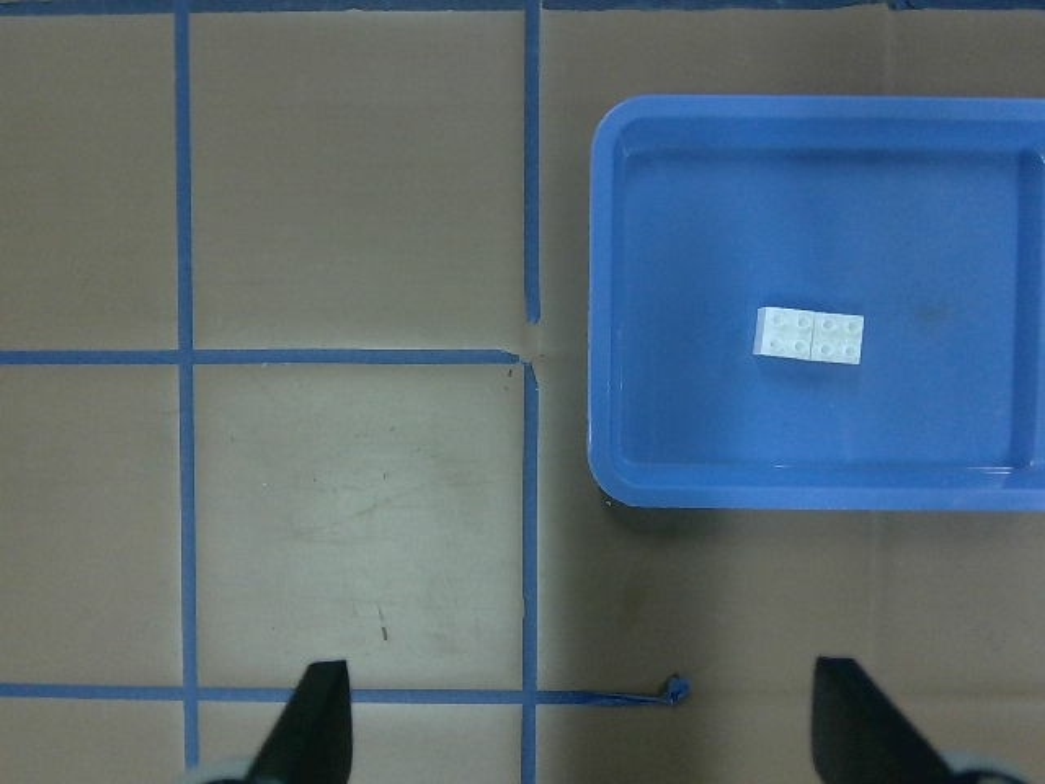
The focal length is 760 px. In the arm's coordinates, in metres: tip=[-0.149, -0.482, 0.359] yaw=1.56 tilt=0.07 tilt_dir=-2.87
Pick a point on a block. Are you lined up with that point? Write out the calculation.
Block: pixel (781, 330)
Spot straight below the gripper: (555, 455)
Offset right in the image ≈ 0.150 m
Offset up in the image ≈ 0.085 m
Image right, in the arm's axes = (cos(yaw), sin(yaw)) = (cos(1.56), sin(1.56)) = (0.011, 1.000)
Image up, in the arm's axes = (-sin(yaw), cos(yaw)) = (-1.000, 0.011)
Move = offset right × image right + offset up × image up = 0.150 × (0.011, 1.000) + 0.085 × (-1.000, 0.011) = (-0.083, 0.151) m
Target = tip + move = (-0.149, -0.482) + (-0.083, 0.151) = (-0.232, -0.331) m
Distance to move = √((-0.083)² + 0.151²) = 0.172 m
Lined up (within 0.02 m)? 0.172 ≥ 0.02, so no
